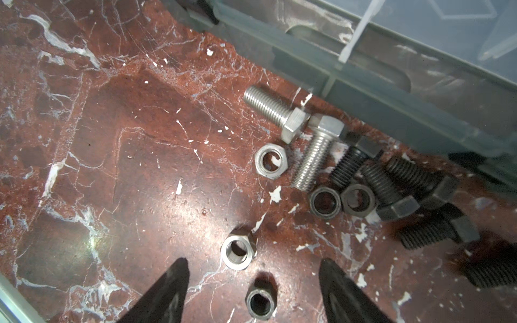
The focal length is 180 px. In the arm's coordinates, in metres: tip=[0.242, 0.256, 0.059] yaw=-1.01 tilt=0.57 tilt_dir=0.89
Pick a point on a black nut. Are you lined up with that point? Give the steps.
Black nut: pixel (260, 302)
Spot straight below the gripper: (263, 235)
Error right in the image ≈ -0.002 m
Error up in the image ≈ -0.045 m
Image right, in the arm's axes = (cos(yaw), sin(yaw)) = (cos(-1.01), sin(-1.01)) = (0.532, -0.847)
Image up, in the arm's axes = (-sin(yaw), cos(yaw)) = (0.847, 0.532)
Move = error right × image right + error up × image up = -0.002 × (0.532, -0.847) + (-0.045) × (0.847, 0.532) = (-0.039, -0.022) m
New position = tip + move = (0.242, 0.256) + (-0.039, -0.022) = (0.203, 0.234) m
Distance to move = √((-0.039)² + (-0.022)²) = 0.045 m
Lined up (within 0.02 m)? 0.045 ≥ 0.02, so no
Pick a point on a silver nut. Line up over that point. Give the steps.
Silver nut: pixel (238, 252)
Spot straight below the gripper: (263, 235)
Error right in the image ≈ -0.020 m
Error up in the image ≈ -0.012 m
Image right, in the arm's axes = (cos(yaw), sin(yaw)) = (cos(-1.01), sin(-1.01)) = (0.532, -0.847)
Image up, in the arm's axes = (-sin(yaw), cos(yaw)) = (0.847, 0.532)
Move = error right × image right + error up × image up = -0.020 × (0.532, -0.847) + (-0.012) × (0.847, 0.532) = (-0.021, 0.011) m
New position = tip + move = (0.242, 0.256) + (-0.021, 0.011) = (0.221, 0.267) m
Distance to move = √((-0.021)² + 0.011²) = 0.024 m
Already lined up (within 0.02 m)? 0.024 ≥ 0.02, so no
